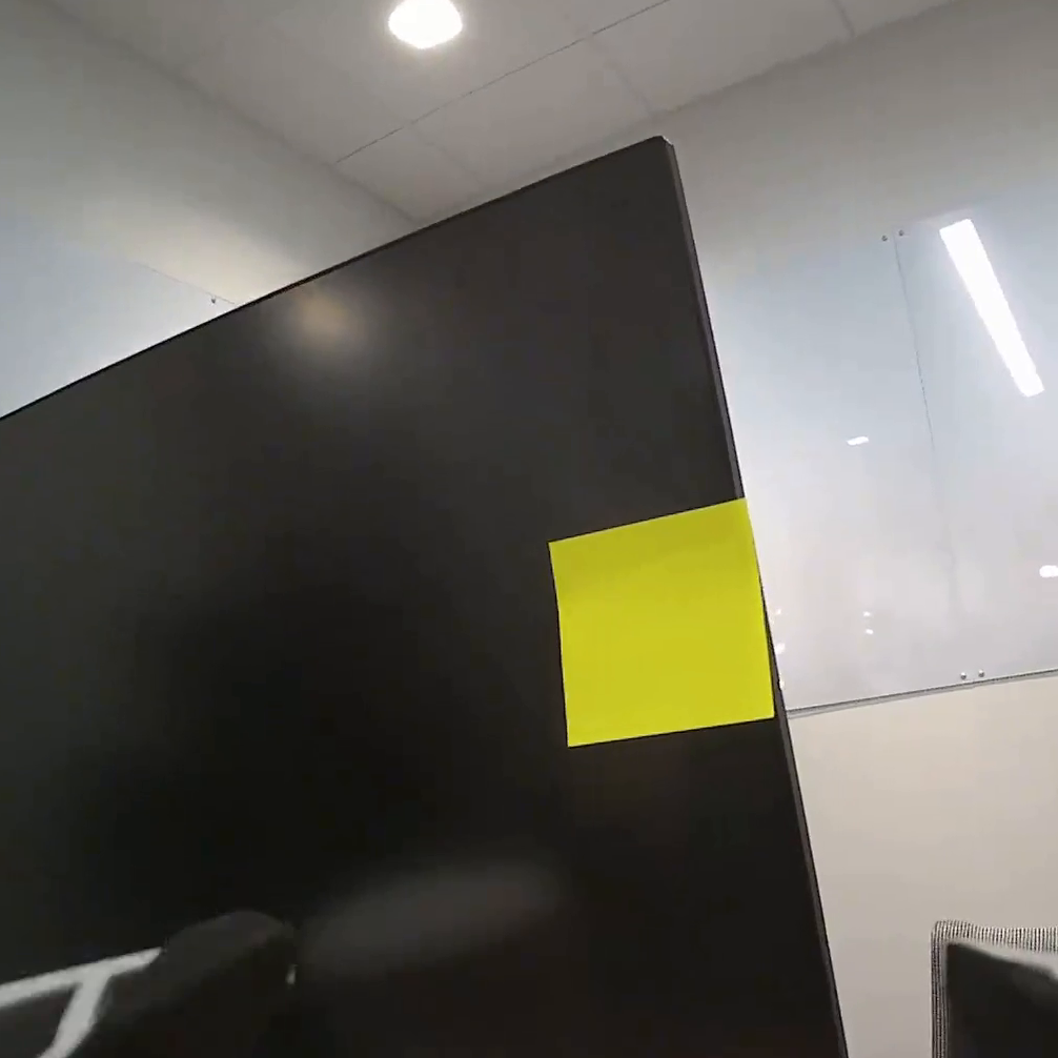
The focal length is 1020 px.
If you edit the photo so the black monitor at column 196, row 639 and the yellow-green sticky note at column 664, row 647 trade places, would the yellow-green sticky note at column 664, row 647 then be on the right or left of the black monitor at column 196, row 639?
Answer: Left
If I drag the black monitor at column 196, row 639 straight toward the yellow-green sticky note at column 664, row 647, which way does it move in the image, right or left?
Answer: Right
